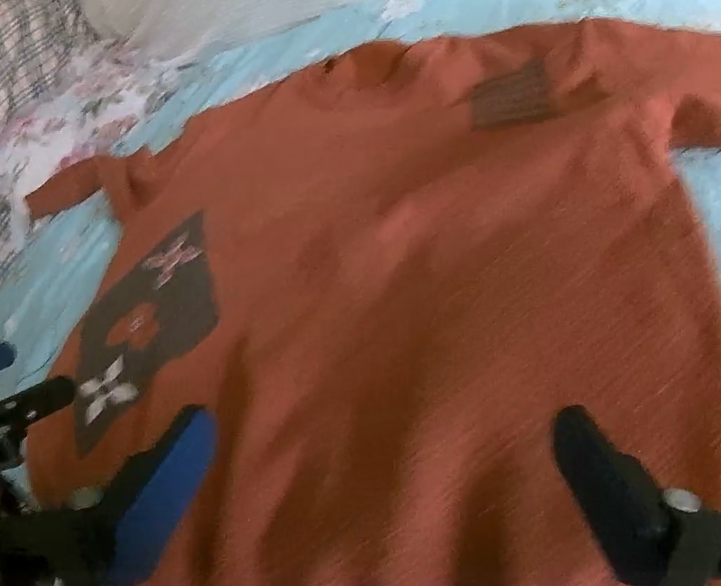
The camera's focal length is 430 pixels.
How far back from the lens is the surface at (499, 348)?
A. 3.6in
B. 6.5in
B
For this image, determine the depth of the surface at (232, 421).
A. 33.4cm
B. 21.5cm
B
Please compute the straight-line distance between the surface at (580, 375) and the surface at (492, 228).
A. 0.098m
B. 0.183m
A
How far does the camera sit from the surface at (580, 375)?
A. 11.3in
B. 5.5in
B
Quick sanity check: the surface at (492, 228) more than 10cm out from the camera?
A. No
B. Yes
B
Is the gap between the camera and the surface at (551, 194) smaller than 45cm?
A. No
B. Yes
B
